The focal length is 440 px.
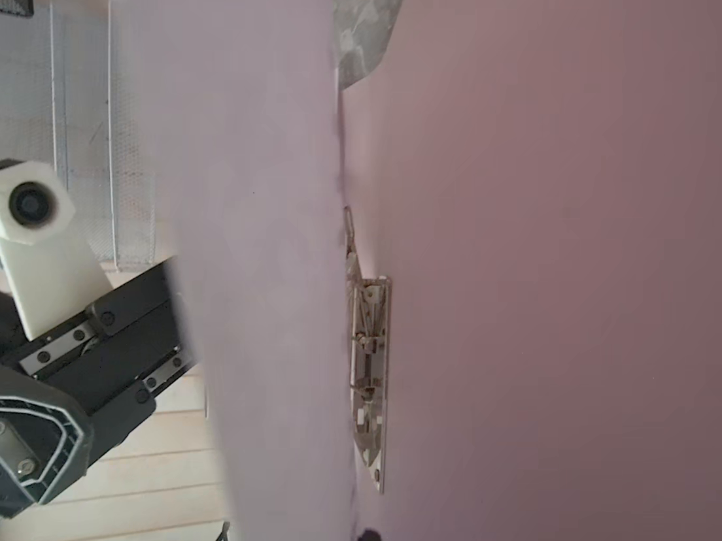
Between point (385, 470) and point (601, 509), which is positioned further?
point (385, 470)

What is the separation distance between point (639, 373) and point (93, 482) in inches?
35.00

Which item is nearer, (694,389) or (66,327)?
(694,389)

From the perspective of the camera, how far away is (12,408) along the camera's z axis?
0.174 metres

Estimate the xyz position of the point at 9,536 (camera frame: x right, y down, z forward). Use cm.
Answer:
(-60.1, 42.7, 68.4)

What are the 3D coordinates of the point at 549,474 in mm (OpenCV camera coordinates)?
(53, 54, 122)

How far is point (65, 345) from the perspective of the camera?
0.229 m

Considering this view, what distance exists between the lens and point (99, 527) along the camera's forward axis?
0.737 m

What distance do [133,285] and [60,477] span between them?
104 mm

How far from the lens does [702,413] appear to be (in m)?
0.089

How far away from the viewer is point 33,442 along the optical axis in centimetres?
18.6

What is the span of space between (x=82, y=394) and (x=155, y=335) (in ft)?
0.157

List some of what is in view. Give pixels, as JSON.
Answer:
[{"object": "sheet", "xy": [286, 332]}]

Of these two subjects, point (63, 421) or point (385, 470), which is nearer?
point (63, 421)

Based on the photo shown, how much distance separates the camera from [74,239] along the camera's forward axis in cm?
23.9

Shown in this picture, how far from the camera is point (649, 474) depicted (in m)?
0.098

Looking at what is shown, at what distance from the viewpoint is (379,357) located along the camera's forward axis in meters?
0.223

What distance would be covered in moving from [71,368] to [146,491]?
0.674 metres
